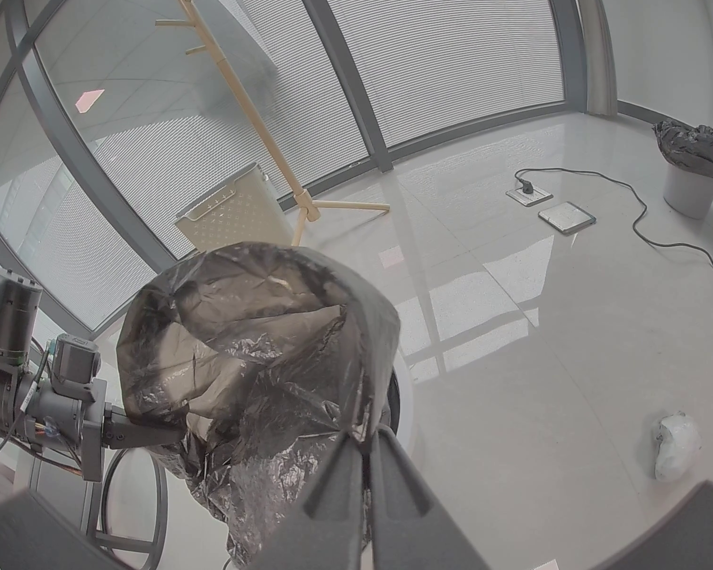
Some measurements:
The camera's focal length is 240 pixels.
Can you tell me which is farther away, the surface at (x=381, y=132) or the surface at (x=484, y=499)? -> The surface at (x=381, y=132).
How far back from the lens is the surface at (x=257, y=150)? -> 116.5 cm.
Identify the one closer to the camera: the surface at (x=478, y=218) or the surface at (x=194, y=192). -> The surface at (x=478, y=218).
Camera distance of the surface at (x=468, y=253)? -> 60.1 cm.
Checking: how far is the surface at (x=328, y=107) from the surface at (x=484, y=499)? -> 151.7 cm.
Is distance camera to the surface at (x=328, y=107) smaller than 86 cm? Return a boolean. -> False
